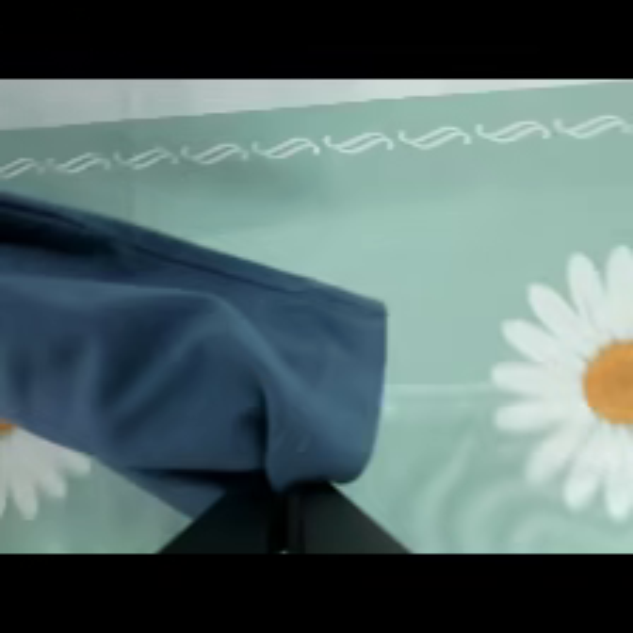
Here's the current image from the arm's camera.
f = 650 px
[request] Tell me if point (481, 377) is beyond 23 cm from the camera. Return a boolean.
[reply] True
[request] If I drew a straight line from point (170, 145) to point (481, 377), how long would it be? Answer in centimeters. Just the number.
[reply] 19.8
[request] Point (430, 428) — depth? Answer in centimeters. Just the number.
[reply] 33.0
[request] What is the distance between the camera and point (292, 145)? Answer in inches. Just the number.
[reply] 12.9
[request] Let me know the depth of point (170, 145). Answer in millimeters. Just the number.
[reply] 335
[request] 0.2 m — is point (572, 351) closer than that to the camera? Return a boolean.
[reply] False
